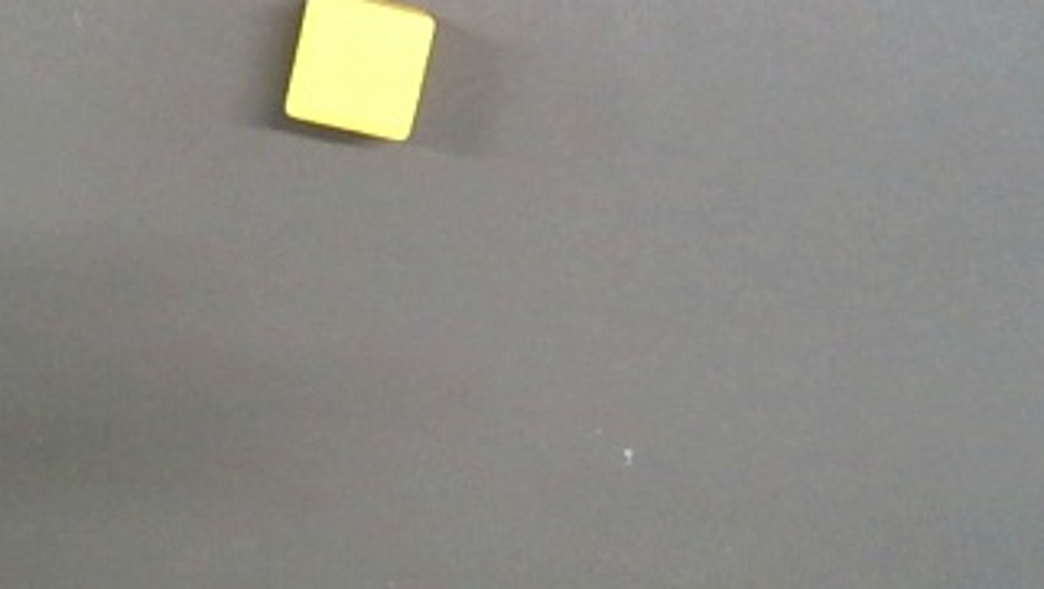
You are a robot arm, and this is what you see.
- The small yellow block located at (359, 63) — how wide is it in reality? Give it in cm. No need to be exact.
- 5 centimetres
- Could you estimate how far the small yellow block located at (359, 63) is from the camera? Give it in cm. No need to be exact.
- 49 centimetres
